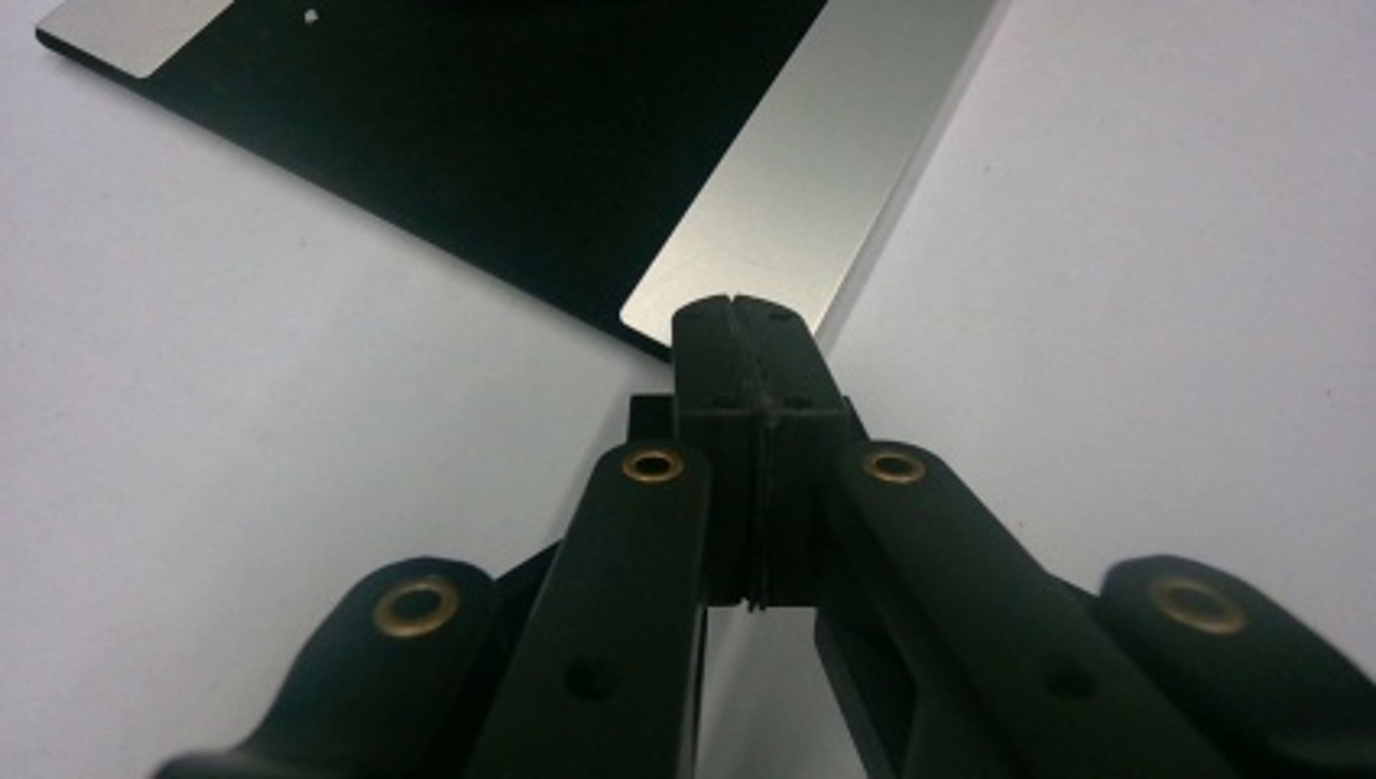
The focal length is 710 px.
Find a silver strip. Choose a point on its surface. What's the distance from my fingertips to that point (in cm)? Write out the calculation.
Where the fingertips would meet: pixel (719, 359), depth ≈ 10.8 cm
Silver strip: pixel (796, 180), depth ≈ 13.0 cm
Forward = object depth - fingertip depth = 13.0 - 10.8 = 2.2 cm
Right of the fingertips ≈ 1.5 cm
Down from the fingertips ≈ -3.4 cm
Total distance = √(forward² + right² + down²) = √(2.2² + 1.5² + (-3.4)²) = 4.3 cm
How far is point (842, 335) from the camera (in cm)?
11.8
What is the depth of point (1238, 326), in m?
0.120
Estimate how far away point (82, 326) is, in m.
0.116
